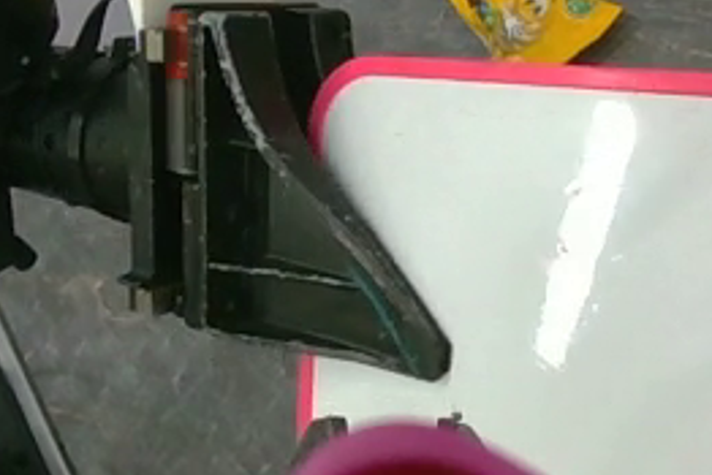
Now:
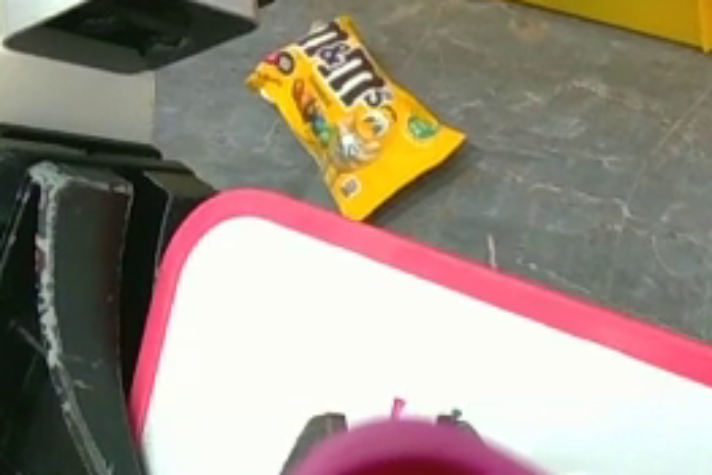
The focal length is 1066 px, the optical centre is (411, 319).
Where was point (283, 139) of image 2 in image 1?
[452, 23]
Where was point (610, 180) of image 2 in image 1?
out of view
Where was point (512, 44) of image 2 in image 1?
out of view
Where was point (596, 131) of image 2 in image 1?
out of view
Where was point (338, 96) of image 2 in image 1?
out of view
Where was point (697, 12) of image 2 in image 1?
out of view
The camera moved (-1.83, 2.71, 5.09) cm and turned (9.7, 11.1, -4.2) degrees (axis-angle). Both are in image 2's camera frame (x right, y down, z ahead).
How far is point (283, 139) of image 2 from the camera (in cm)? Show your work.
Match in image 1: (452, 23)
Lens distortion: small
With the camera's turn undone = (452, 23) rotated by (-9.7, -11.1, 4.2) degrees = (261, 205)
Parallax in y = 205 - 139 = 66 px
Pixels from centre = 205 - 319 = -114 px
Depth = (focal length * move down - pixels from centre * move ahead) / parallax = (1066 * 2.71 - (-114) * 5.09) / 66 = (2888.86 - (-580.26)) / 66 = 3469.12 / 66 = 52.6 cm
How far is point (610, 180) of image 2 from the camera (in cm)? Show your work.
Match in image 1: out of view, so can't triangulate
Depth by eye: about 45.2 cm
